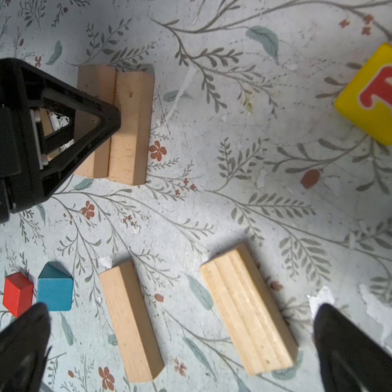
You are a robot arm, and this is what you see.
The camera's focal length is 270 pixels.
The fingertips would draw level with the teal house block @ 56,290 after a forward move of 10.9 centimetres.
The along-axis distance from the fingertips to the grooved plank @ 248,313 works out to 3.5 centimetres.
To point right at the plain plank @ 131,320, I need to shift 3.5 centimetres to the left and 9.2 centimetres down.
The red cube @ 17,294 lies ahead of the gripper tips, along the gripper axis, by 12.5 centimetres.
